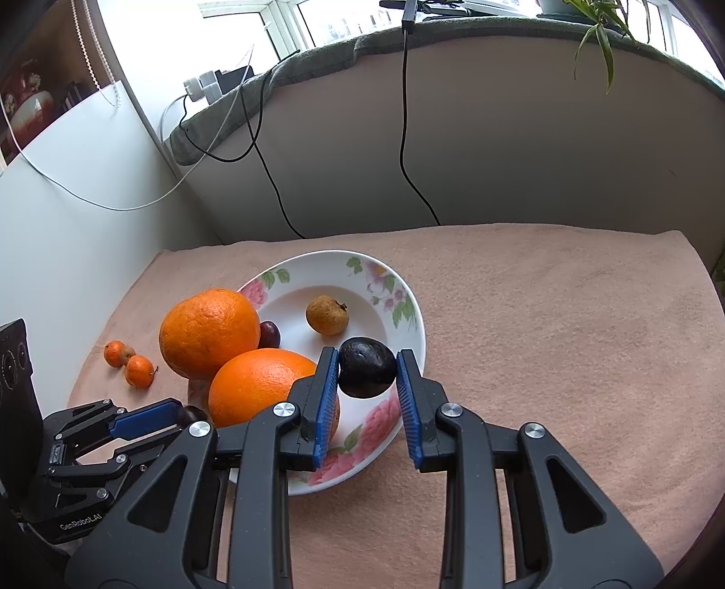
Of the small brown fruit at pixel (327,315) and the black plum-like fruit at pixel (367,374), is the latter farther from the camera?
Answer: No.
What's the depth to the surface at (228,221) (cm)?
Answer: 54.1 centimeters.
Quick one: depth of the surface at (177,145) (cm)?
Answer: 40.0 centimeters.
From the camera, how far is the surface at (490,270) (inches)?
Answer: 7.8 inches.
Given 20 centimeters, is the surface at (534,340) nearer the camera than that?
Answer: Yes.
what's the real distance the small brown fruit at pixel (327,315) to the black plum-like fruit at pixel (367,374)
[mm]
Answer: 81 millimeters.
